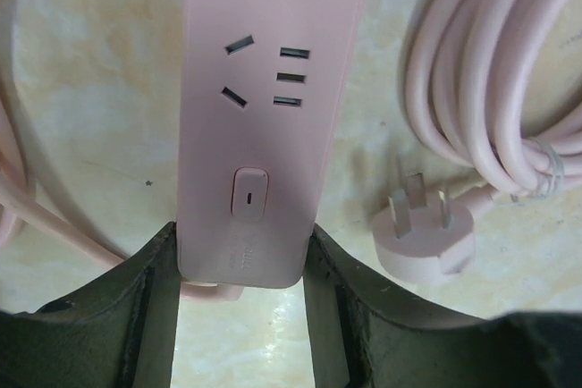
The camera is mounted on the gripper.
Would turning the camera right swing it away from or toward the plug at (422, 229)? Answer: toward
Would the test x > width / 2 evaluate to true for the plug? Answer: yes
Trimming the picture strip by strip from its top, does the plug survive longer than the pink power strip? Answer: yes
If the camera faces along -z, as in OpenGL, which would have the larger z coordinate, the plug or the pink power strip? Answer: the pink power strip
